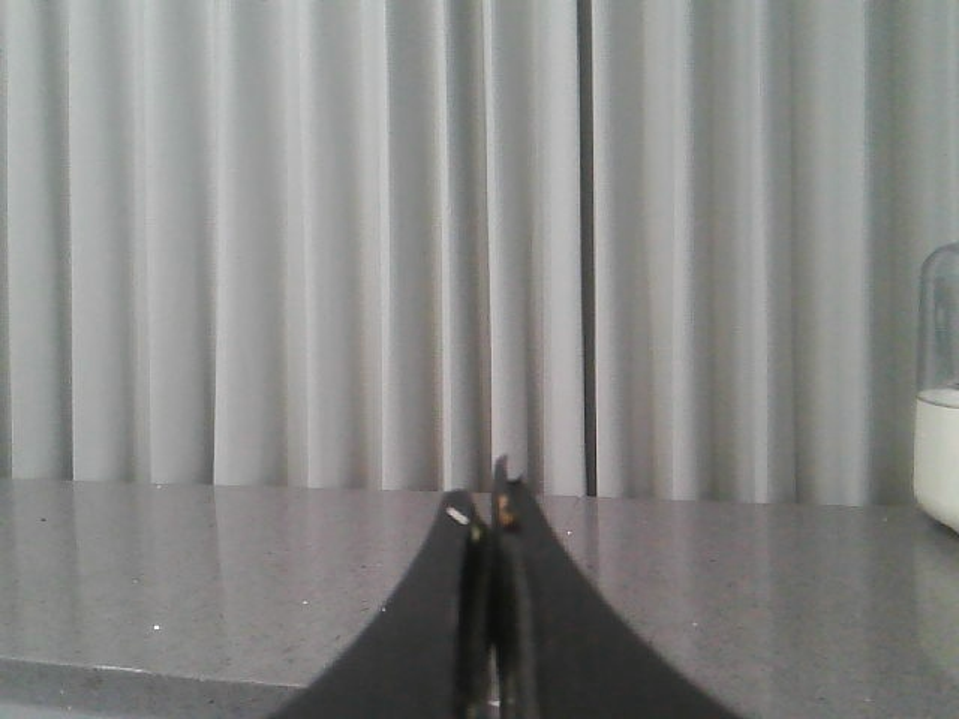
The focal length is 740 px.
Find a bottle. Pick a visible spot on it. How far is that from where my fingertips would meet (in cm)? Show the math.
Where the fingertips would meet: at (493, 544), depth ≈ 11.7 cm
Bottle: at (937, 397), depth ≈ 90.9 cm
Forward = object depth - fingertip depth = 90.9 - 11.7 = 79.2 cm
Right of the fingertips ≈ 56.2 cm
Down from the fingertips ≈ 3.5 cm
Distance = √(forward² + right² + down²) = √(79.2² + 56.2² + 3.5²) = 97.2 cm
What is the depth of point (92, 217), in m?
1.333
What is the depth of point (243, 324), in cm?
128.0
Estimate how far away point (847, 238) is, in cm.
105.4
